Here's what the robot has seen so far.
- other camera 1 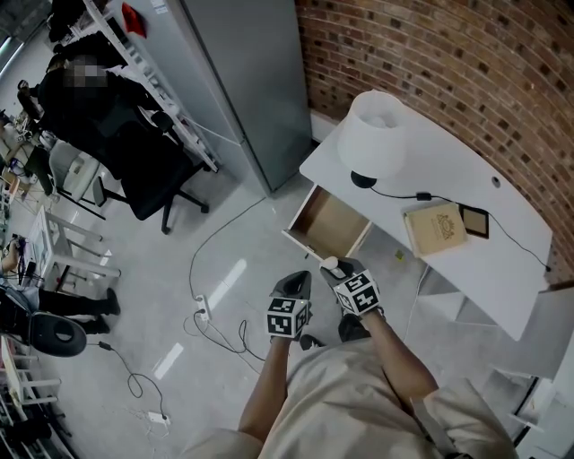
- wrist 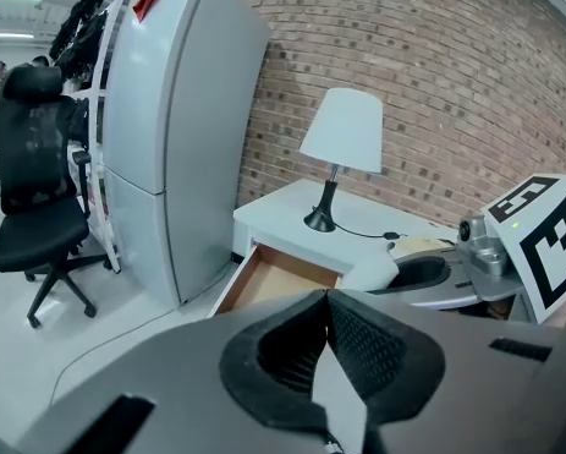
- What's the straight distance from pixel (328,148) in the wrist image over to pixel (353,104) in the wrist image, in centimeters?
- 11.6 cm
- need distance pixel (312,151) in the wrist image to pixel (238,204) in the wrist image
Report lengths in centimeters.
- 95.3 cm
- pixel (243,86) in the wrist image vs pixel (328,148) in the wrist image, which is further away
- pixel (243,86) in the wrist image
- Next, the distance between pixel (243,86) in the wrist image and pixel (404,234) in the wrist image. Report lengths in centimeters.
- 100.4 cm
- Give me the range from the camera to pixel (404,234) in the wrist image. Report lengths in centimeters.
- 60.5 cm
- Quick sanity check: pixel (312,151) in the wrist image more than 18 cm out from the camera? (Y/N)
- Y
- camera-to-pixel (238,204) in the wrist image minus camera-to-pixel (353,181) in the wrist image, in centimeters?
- 35.6 cm
